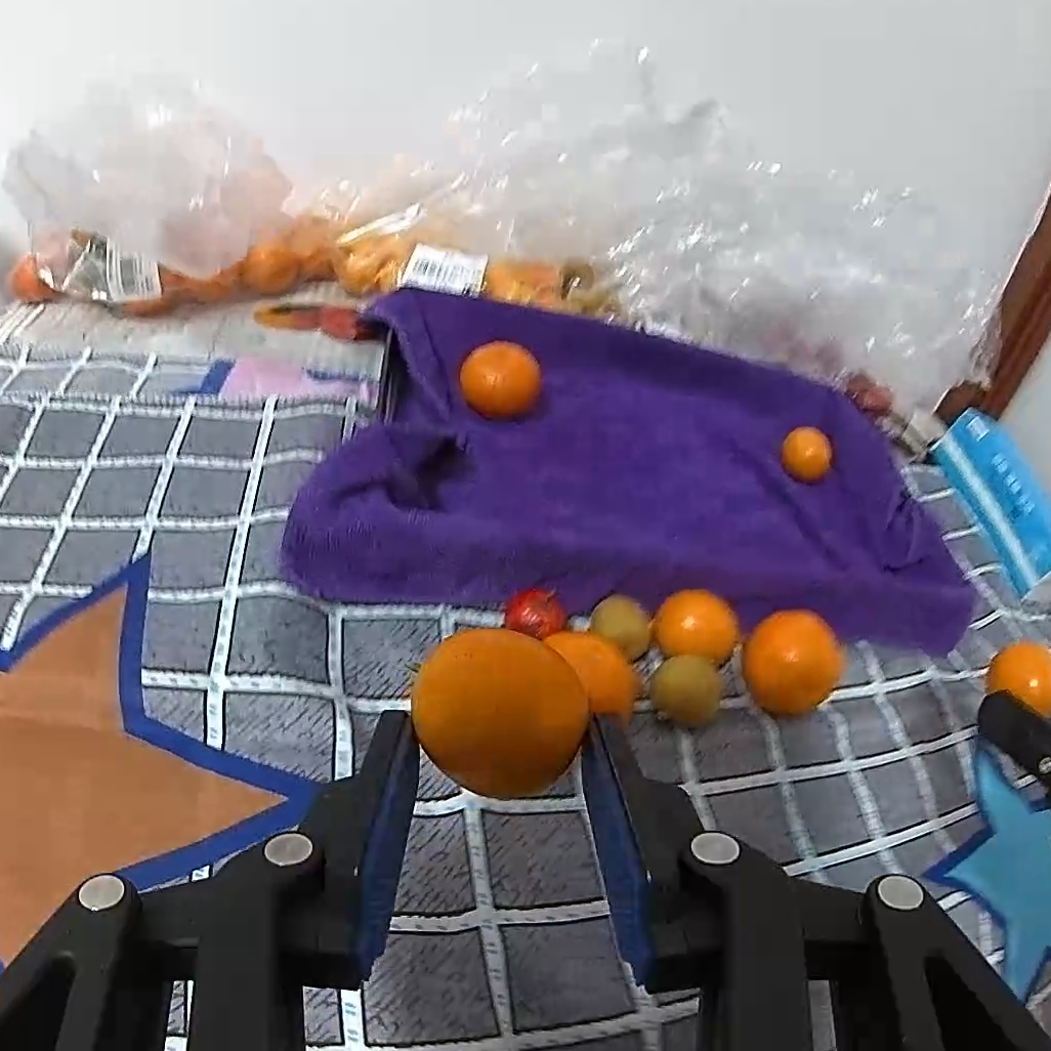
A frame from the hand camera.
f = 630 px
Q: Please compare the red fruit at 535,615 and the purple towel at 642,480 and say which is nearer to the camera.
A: The red fruit, by the look of it.
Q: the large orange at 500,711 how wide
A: About 3.1 centimeters.
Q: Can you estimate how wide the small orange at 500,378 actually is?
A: Close to 4.2 centimeters.
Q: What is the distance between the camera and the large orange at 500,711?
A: I'd say 10.4 centimeters.
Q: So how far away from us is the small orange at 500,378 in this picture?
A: 30.8 centimeters, roughly.
